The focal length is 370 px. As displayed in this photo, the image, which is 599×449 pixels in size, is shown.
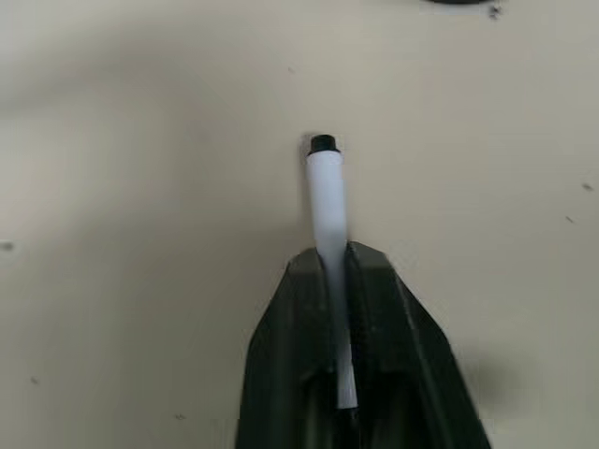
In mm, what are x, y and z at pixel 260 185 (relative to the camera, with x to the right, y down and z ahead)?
(-11, -12, 106)

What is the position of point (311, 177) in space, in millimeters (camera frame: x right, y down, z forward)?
(3, -13, 101)

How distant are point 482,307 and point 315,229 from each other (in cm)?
4.8

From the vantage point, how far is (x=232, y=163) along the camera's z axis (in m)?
0.109

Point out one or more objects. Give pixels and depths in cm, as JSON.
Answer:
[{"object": "white marker", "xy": [328, 201], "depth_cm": 9.7}]

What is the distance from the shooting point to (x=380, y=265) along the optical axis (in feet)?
0.259

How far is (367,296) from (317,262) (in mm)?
17

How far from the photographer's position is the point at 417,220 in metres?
0.100

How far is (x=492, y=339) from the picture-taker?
94 millimetres

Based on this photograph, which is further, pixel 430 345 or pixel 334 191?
pixel 334 191

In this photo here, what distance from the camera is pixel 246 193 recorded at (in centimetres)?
10.6

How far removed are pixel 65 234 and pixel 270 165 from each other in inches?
2.59

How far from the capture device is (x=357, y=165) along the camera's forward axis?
104 millimetres

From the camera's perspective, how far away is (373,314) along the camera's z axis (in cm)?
6.7

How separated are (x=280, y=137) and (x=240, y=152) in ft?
0.041

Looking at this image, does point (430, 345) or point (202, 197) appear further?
point (202, 197)

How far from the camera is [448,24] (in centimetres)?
11.3
